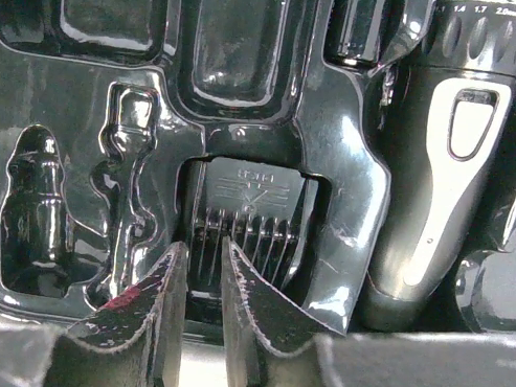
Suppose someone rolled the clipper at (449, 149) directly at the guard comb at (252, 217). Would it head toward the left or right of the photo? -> left
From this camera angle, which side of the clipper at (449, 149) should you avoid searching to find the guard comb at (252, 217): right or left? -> right
